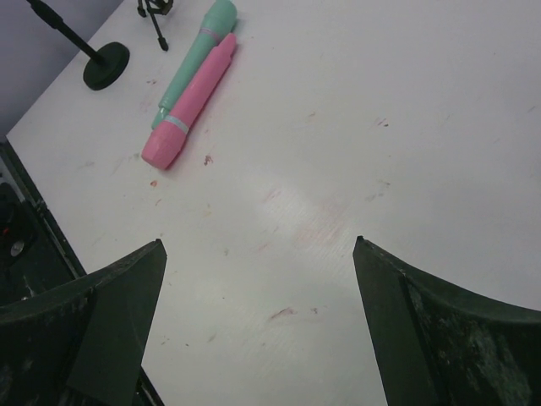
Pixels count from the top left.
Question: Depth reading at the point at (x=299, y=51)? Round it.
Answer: About 46 cm from the camera.

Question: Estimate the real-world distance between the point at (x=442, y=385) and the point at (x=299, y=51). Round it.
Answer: I get 47 cm.

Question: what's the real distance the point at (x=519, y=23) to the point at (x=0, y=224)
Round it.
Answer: Looks like 79 cm.

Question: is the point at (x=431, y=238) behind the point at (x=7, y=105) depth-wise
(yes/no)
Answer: no

